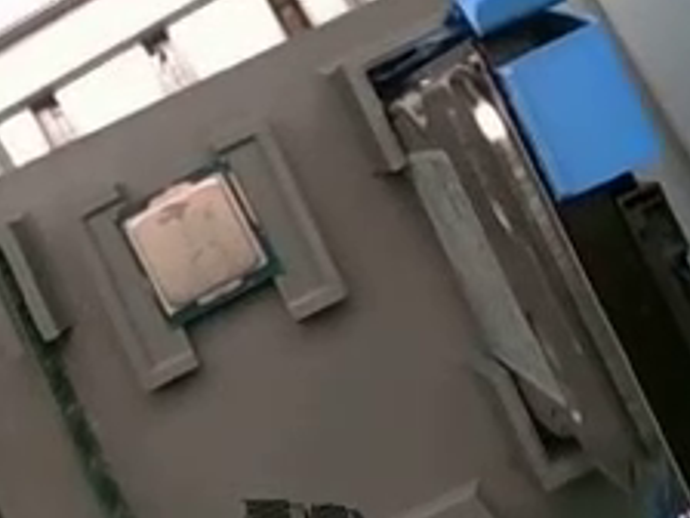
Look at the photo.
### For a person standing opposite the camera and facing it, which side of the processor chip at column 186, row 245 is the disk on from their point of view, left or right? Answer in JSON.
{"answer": "left"}

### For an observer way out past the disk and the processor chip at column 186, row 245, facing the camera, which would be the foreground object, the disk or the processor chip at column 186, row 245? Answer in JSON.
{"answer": "the processor chip"}

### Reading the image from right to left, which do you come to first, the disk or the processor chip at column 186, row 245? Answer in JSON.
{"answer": "the disk"}

